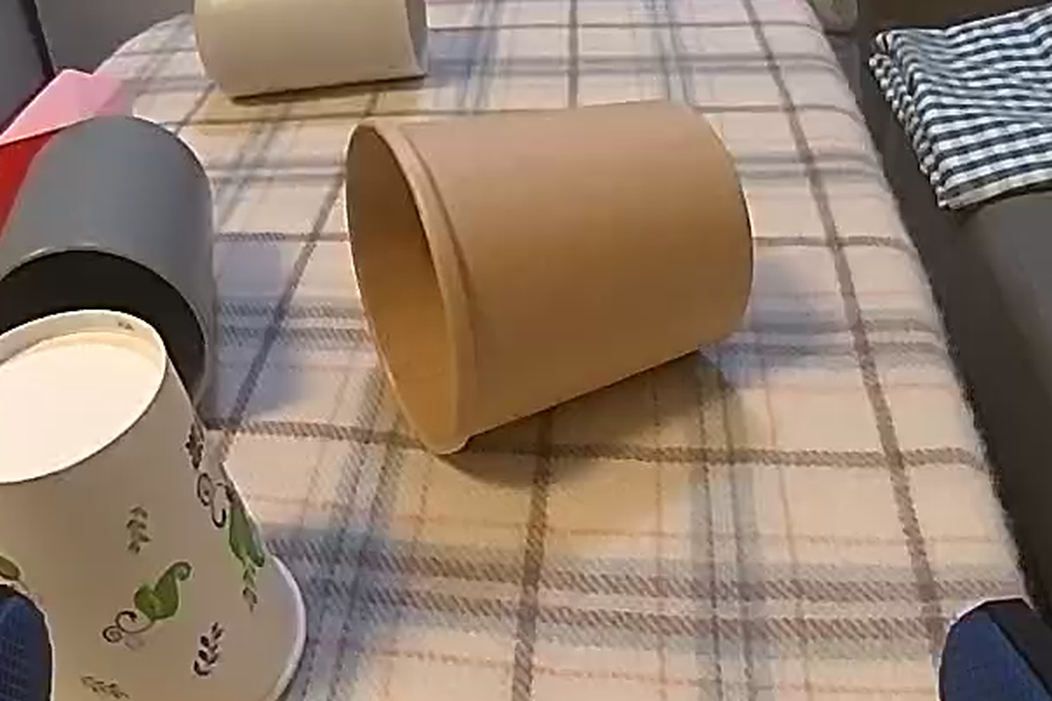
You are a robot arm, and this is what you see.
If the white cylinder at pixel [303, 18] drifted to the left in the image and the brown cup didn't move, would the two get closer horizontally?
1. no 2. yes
1. no
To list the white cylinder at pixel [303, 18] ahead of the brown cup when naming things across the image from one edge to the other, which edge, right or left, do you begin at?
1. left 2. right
1. left
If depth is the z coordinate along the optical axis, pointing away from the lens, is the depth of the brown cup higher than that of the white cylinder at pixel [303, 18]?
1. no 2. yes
1. no
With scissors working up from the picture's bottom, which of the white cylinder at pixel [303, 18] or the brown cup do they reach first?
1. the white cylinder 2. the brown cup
2. the brown cup
